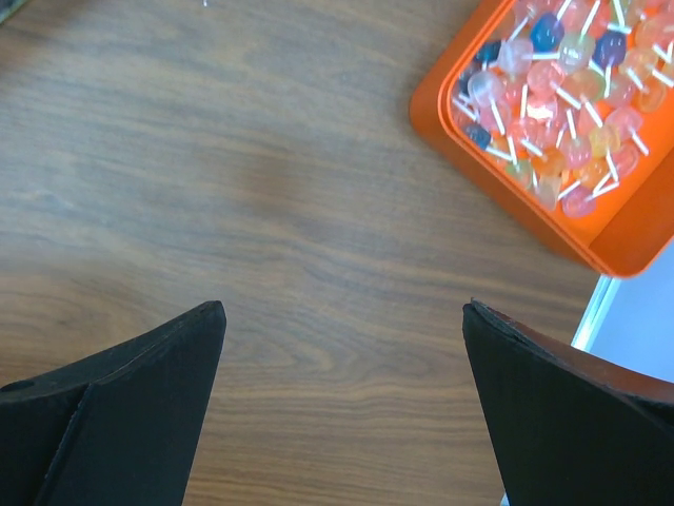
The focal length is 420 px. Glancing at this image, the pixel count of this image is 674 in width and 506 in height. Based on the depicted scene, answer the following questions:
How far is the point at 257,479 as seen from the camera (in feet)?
1.115

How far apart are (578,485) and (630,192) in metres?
0.304

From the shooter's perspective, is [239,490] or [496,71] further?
[239,490]

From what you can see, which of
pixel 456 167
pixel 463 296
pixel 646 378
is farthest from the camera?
pixel 463 296

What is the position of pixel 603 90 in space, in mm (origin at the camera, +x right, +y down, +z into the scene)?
(177, -116, 281)

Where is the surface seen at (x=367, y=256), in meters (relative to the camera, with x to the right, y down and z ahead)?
(0.016, -0.002, 0.300)

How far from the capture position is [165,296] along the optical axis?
0.936 ft

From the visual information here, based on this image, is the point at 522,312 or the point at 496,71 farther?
the point at 522,312

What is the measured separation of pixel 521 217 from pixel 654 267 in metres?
0.149

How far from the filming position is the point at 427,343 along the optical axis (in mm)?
328

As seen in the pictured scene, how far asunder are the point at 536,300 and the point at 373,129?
190 mm

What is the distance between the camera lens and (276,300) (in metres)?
0.299

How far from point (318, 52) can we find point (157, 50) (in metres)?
0.096

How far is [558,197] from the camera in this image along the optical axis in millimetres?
301

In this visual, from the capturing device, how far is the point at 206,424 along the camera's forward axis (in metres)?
0.318

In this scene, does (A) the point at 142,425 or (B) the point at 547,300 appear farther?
(B) the point at 547,300

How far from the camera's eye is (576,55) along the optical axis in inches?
10.61

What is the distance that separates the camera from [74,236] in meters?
0.265

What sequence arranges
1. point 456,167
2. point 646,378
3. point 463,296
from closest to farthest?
point 646,378 < point 456,167 < point 463,296

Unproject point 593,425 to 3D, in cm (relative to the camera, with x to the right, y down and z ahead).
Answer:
(4.5, 3.0, 7.4)

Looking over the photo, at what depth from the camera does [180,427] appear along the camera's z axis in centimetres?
10.8

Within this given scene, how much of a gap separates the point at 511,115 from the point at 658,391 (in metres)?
0.243

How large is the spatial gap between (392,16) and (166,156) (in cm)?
16.7
